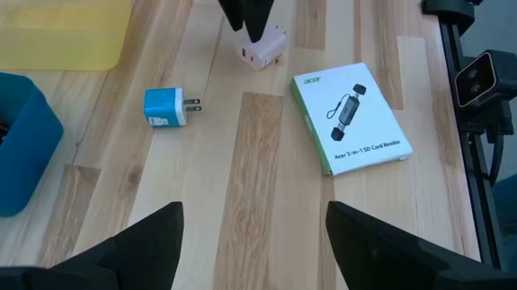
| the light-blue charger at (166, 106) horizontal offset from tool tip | 7.5 cm left |
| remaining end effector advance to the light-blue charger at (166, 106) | 19.5 cm |
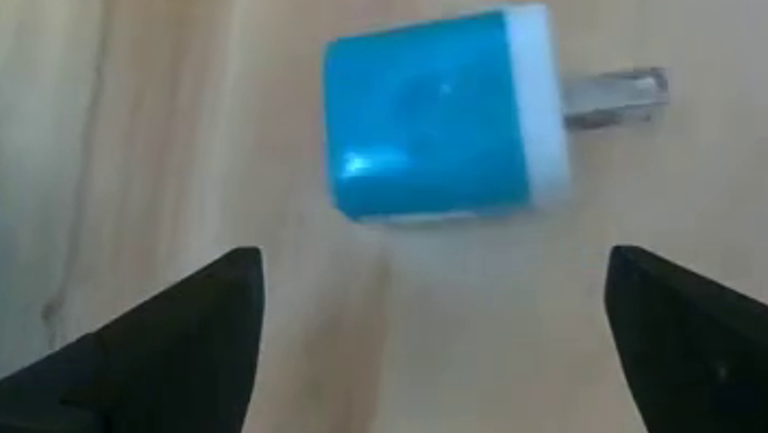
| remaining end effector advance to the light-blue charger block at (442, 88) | 1.8 cm |
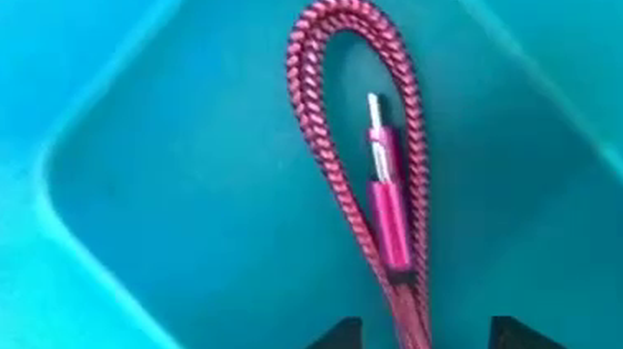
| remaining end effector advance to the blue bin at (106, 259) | 3.6 cm |
